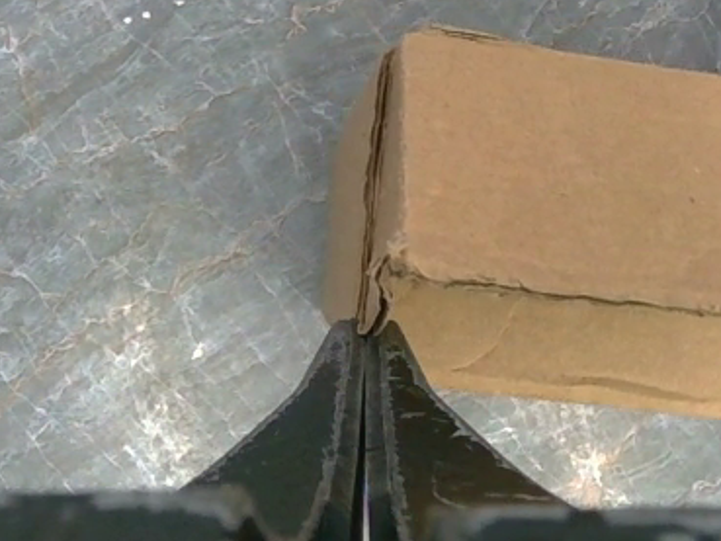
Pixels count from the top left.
> What is the distance between the camera and pixel <688, 278>? Reply in plain English.
From where the picture was taken, pixel <688, 278> is about 0.154 m away.
> What's the distance from my viewpoint to pixel <182, 233>? Reply in plain English.
The camera depth at pixel <182, 233> is 0.327 m.
> Compare pixel <122, 461> with pixel <618, 196>: which one is closer to the camera? Reply in plain English.
The nearer to the camera, of pixel <122, 461> and pixel <618, 196>, is pixel <618, 196>.
> Between pixel <497, 420> and pixel <655, 194>, which is further from where the shot was taken? Reply in plain English.
Given pixel <655, 194> and pixel <497, 420>, the farther one from the lens is pixel <497, 420>.
> Between pixel <122, 461> and pixel <497, 420>, what's the distance? Reply in plain English.
Pixel <122, 461> and pixel <497, 420> sit about 0.146 m from each other.
> Estimate, in the real 3D scene, the distance from pixel <618, 196> to pixel <688, 278>. Reply in plain English.
Between pixel <618, 196> and pixel <688, 278>, the distance is 0.020 m.
> How far does pixel <69, 124> lie from the point of view of this shot? Reply in plain English.
Pixel <69, 124> has a depth from the camera of 0.322 m.
> how far pixel <69, 124> from pixel <655, 194>
Reply in plain English.
The Euclidean distance from pixel <69, 124> to pixel <655, 194> measures 0.239 m.
